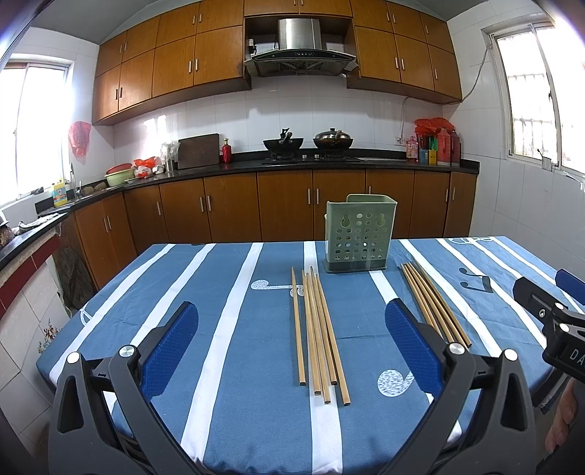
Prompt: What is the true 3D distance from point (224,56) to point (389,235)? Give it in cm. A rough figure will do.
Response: Approx. 182 centimeters.

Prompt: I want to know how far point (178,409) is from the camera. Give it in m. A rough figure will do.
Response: Approx. 0.17 meters.

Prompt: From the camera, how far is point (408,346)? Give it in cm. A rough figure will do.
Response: Approx. 8 centimeters.

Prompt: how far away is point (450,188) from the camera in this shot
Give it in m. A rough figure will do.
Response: Approx. 1.55 meters.

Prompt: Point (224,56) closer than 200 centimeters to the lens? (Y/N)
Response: Y.

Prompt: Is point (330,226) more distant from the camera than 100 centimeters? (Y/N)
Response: N.

